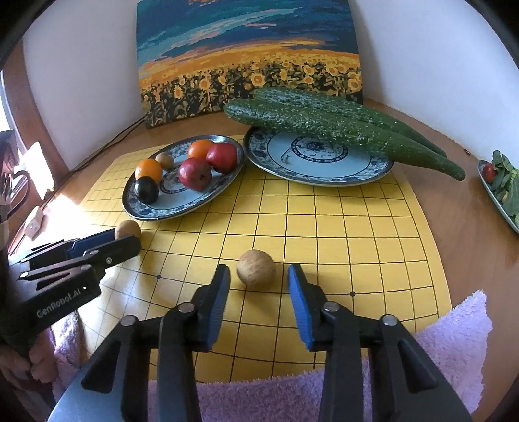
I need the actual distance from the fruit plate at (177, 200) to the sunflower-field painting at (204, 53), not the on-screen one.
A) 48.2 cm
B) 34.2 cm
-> B)
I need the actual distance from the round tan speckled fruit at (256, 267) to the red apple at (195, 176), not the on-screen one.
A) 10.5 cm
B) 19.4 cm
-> A)
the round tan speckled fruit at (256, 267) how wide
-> 2.4 cm.
